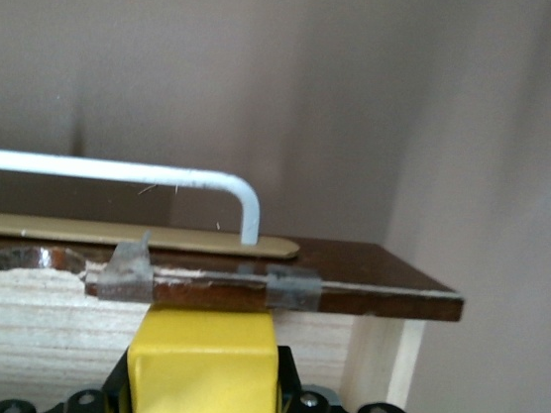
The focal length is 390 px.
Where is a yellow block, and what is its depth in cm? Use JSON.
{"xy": [201, 366], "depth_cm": 12.7}
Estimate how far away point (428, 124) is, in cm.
30.9
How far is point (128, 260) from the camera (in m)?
0.14
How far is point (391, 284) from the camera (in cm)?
14.9
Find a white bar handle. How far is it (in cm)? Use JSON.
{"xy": [41, 163], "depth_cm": 15.4}
